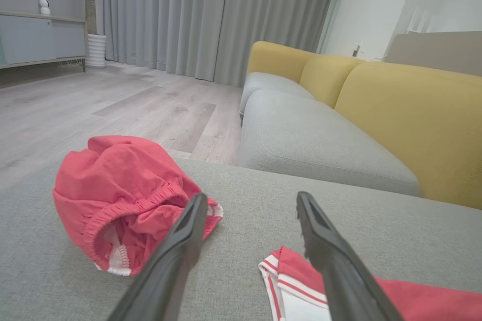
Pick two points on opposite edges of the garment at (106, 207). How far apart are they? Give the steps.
Real size ≈ 13.7 cm
Endpoints: (78, 245), (156, 143)
Size in the image = √((156 - 78)² + (245 - 143)²) = 128 px
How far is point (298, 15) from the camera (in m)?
3.157
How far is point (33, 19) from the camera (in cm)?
164.5
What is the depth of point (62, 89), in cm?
178.8
